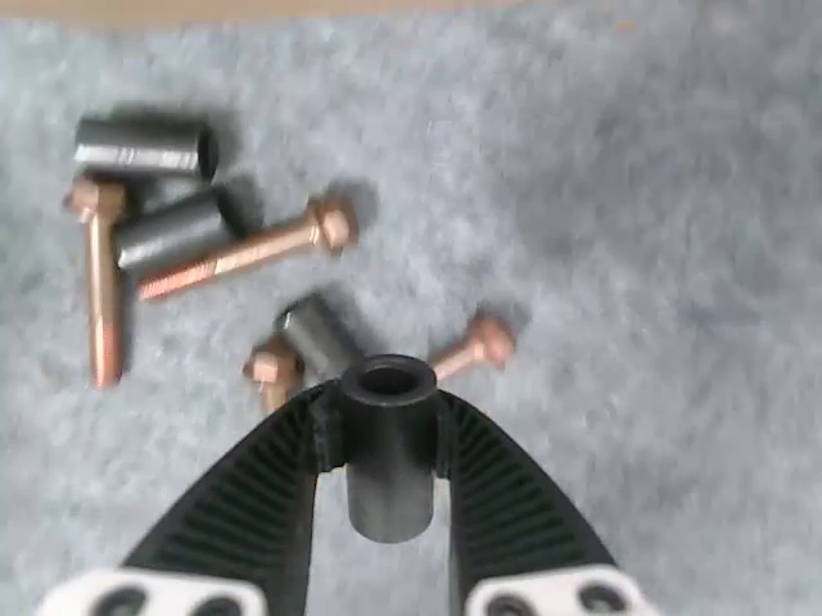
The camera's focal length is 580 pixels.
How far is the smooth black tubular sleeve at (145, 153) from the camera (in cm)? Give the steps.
Real size ≈ 1.5 cm
Edge pixels: (145, 175), (147, 121)
Size in pixels = √((147 − 145)² + (175 − 121)²) = 54 px
Distance = focal length × real size / size in pixels = 580 × 1.5 / 54 = 16.1 cm
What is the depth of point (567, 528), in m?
0.09
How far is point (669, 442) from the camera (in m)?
0.22
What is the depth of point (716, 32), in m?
0.17
